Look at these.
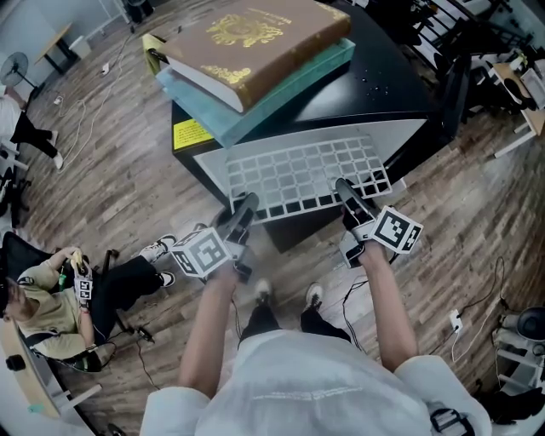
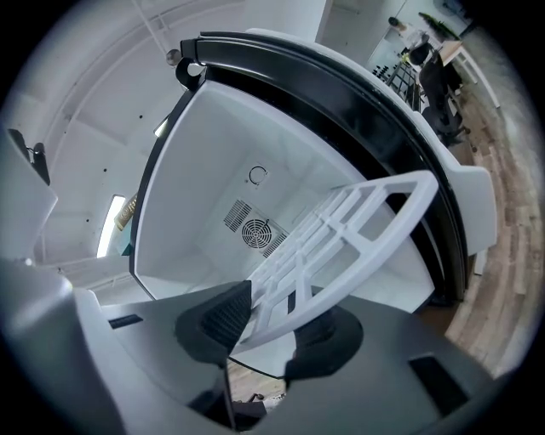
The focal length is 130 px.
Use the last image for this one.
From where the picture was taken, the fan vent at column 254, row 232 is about 33 cm away.
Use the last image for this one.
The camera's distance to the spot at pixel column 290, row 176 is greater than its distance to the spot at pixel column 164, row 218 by 10 cm.
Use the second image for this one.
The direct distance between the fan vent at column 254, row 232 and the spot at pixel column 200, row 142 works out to 24 cm.
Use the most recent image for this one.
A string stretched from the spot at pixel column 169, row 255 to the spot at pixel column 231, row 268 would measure 18 cm.
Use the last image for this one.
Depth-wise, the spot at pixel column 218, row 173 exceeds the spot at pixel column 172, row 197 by 7 cm.
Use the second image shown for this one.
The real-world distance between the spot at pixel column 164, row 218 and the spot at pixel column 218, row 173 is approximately 13 cm.
